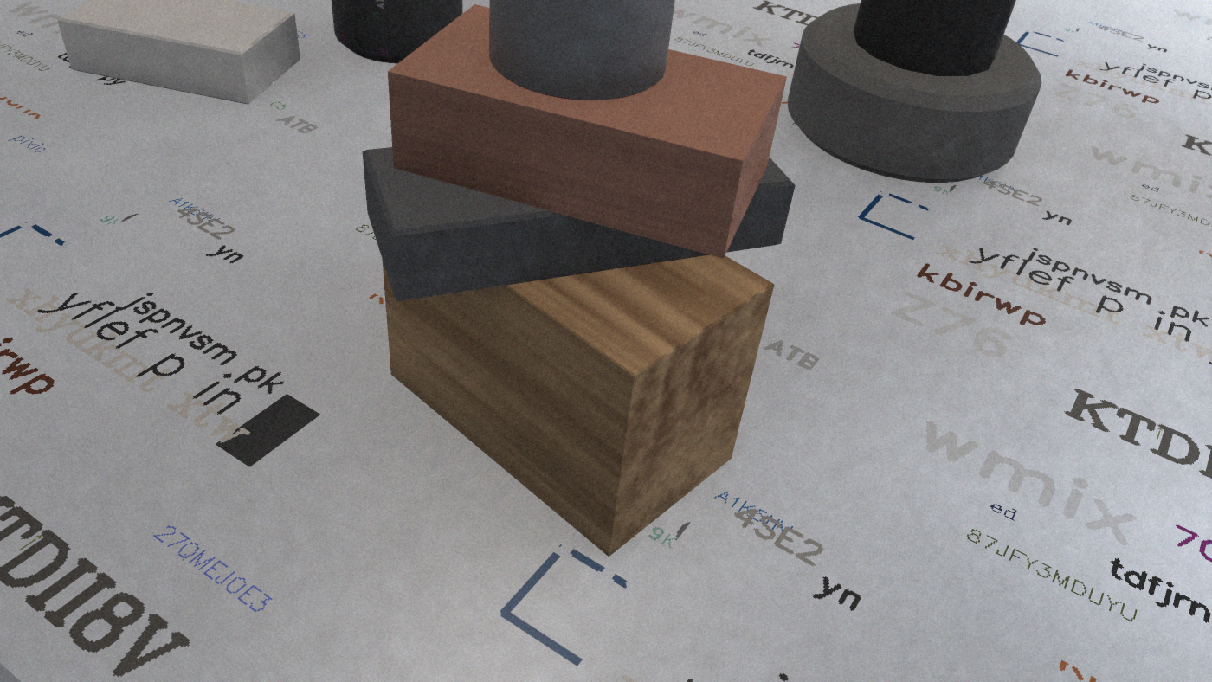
**Question:** what depth is the box at [183, 44] at
**Answer:** 13.9 inches.

**Question:** The block at [592, 381] from the box at [183, 44], distance?
**Answer:** 9.6 inches.

**Question:** Which is at less depth: the spot at pixel [718, 169] or the spot at pixel [912, 30]?
**Answer:** The spot at pixel [718, 169].

**Question:** whether the spot at pixel [746, 383] is farther from the viewer than the block at [592, 381]
**Answer:** Yes.

**Question:** how far away is the spot at pixel [999, 53] from the spot at pixel [912, 30]
**Answer:** 2.0 inches.

**Question:** In this picture, how far from the camera is the spot at pixel [525, 656]?
**Answer:** 7.9 inches.

